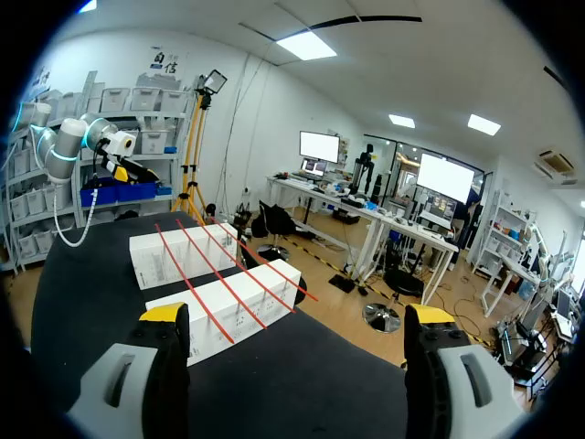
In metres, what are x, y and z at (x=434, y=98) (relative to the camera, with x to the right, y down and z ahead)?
(2.197, -2.010, 1.989)

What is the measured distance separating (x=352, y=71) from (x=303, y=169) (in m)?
1.854

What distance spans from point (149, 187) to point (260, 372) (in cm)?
187.3

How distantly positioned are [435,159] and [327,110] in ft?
10.157

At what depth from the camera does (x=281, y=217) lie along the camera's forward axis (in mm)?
1913

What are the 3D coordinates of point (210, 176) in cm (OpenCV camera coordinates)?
(-121.1, -67.0, 244.8)

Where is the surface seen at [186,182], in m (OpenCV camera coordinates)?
(-1.150, -0.429, 1.724)

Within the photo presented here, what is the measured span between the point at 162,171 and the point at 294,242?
1959 mm

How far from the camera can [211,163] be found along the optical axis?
94.05 inches

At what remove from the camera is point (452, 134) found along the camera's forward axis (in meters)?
2.940

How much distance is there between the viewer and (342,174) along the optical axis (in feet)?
15.756

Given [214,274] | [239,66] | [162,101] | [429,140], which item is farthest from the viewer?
[429,140]

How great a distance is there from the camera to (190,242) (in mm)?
388

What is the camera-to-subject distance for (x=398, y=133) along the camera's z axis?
4704 millimetres

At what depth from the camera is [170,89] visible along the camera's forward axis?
1.456m

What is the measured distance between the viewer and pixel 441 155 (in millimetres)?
4162

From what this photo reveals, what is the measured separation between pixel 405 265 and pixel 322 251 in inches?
48.46

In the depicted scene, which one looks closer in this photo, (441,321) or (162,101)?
(441,321)

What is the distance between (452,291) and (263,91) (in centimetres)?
412.6

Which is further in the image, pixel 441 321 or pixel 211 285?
pixel 211 285

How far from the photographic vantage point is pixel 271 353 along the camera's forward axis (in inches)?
11.22

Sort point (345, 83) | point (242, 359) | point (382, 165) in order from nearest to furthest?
point (242, 359), point (345, 83), point (382, 165)
